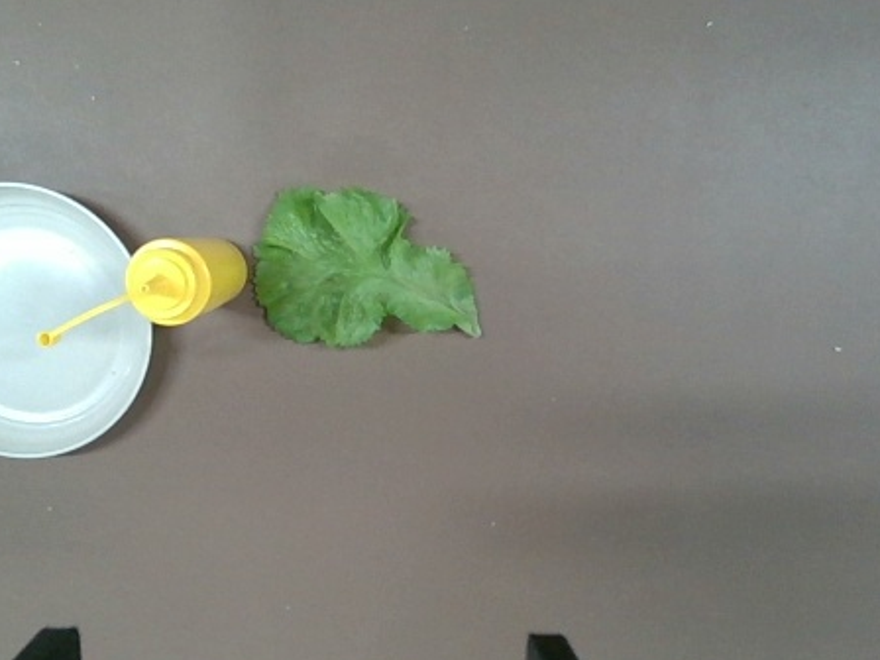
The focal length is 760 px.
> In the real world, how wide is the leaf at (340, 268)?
It measures about 0.101 meters.
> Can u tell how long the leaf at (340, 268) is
Around 0.149 meters, longest side.
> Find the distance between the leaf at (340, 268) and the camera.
0.542 meters from the camera.
